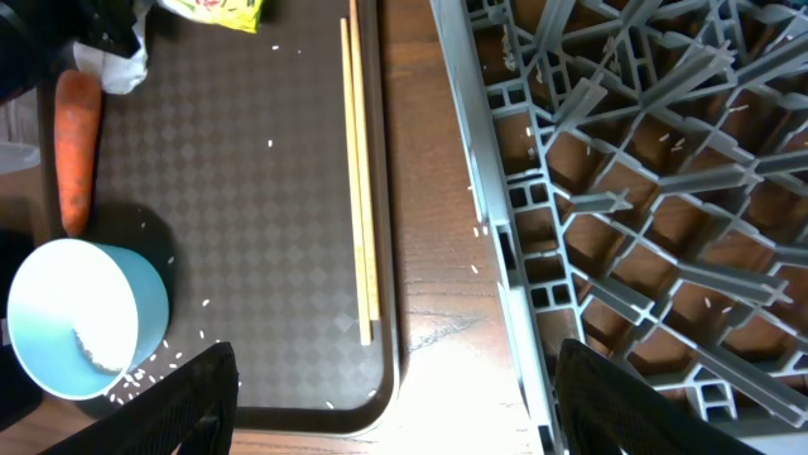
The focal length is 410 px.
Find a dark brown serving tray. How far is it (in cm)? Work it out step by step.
Pixel: (222, 202)
Edge pixels: (225, 30), (251, 427)
Span in pixels = √((251 - 225)² + (427 - 30)²) = 398 px
True span ≈ 31.4 cm
Depth = focal length · true span / span in pixels = 410 · 31.4 / 398 = 32.3 cm
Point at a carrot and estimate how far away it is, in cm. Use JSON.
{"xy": [77, 114], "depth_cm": 32.6}
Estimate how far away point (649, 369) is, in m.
0.266
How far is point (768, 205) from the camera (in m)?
0.252
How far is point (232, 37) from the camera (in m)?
0.321
